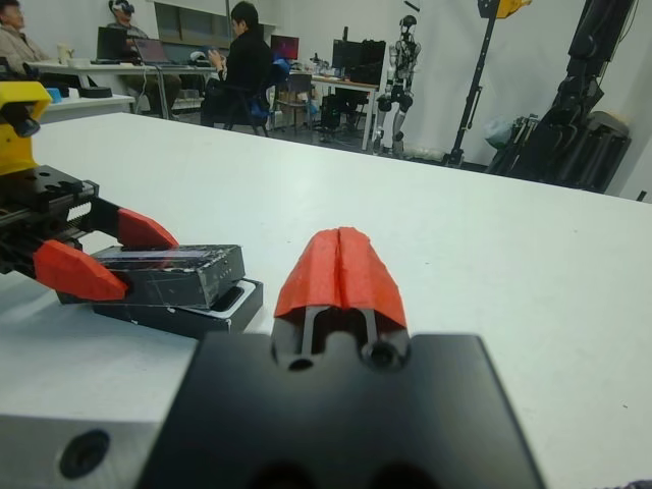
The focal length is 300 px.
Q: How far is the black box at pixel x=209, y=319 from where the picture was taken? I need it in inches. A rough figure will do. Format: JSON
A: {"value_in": 7}
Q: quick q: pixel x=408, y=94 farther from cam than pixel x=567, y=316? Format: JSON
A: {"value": true}
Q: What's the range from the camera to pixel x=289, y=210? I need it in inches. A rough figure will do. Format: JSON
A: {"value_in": 15}
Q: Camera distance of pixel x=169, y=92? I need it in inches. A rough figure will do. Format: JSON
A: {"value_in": 118}
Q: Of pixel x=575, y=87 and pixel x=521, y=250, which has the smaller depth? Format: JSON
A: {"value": "pixel x=521, y=250"}
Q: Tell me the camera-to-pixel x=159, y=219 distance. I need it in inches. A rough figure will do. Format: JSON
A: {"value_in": 13}
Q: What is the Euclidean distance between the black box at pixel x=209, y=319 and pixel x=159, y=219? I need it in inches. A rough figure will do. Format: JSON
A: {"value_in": 8}
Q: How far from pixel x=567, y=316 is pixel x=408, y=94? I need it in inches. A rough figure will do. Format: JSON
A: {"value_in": 119}
